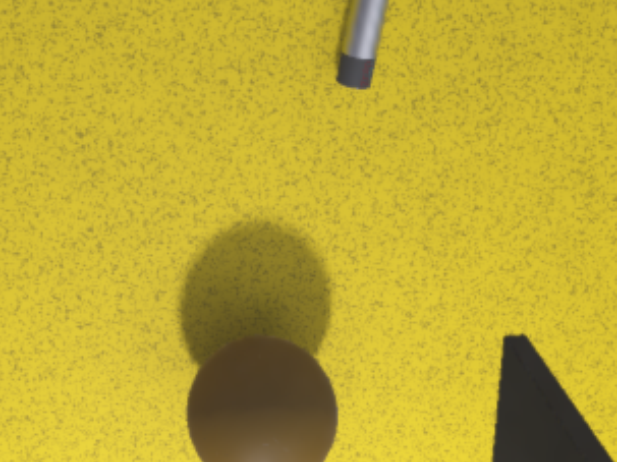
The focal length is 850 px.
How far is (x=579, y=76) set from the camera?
0.37m

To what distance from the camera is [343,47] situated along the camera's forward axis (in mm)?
338

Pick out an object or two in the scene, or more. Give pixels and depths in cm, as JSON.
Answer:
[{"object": "ball", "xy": [261, 414], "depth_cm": 35.2}, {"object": "battery", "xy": [365, 23], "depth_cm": 32.8}]

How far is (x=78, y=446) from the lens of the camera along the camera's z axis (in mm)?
420

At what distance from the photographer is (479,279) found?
0.41m

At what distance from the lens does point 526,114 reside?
0.37 meters

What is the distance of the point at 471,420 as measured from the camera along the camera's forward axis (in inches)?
17.68
